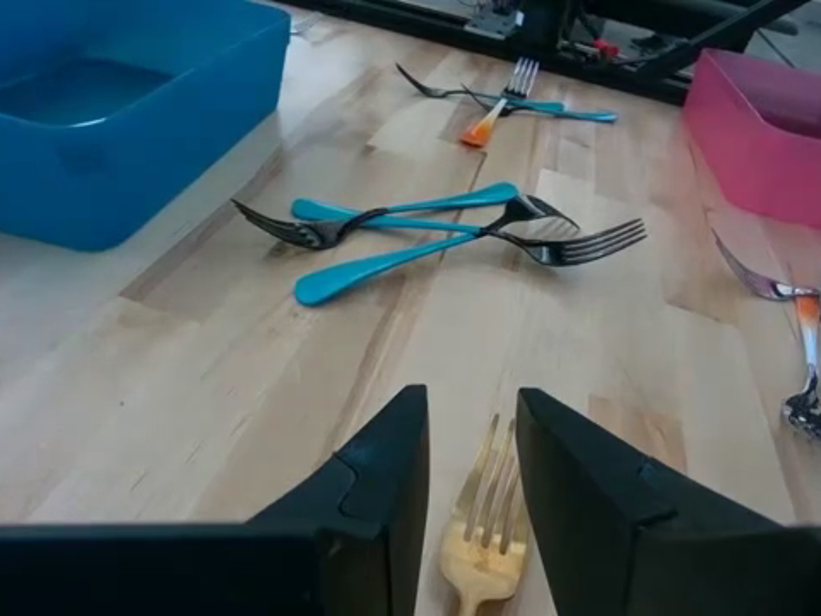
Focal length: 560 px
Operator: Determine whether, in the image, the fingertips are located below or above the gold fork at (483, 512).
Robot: Above.
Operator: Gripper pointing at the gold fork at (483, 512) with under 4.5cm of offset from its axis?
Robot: No.
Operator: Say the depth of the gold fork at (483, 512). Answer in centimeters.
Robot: About 20.0cm.
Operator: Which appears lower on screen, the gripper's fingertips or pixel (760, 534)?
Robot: Pixel (760, 534).
